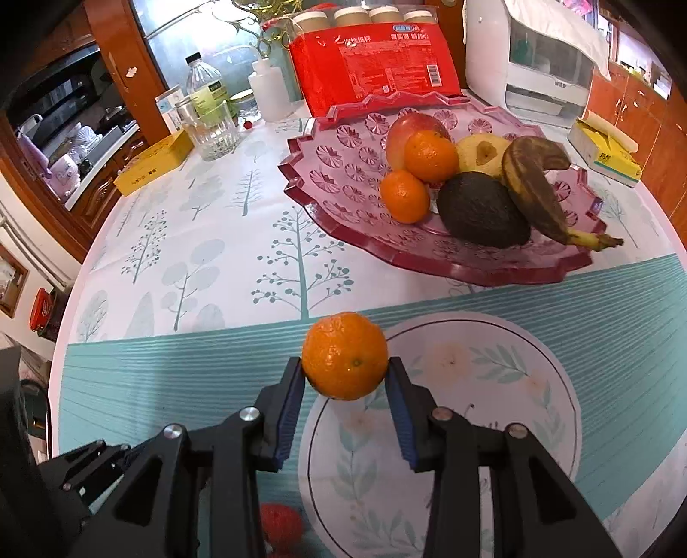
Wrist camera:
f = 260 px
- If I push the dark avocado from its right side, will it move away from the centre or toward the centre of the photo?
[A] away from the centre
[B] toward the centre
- B
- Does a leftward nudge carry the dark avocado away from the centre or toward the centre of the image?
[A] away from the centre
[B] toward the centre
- B
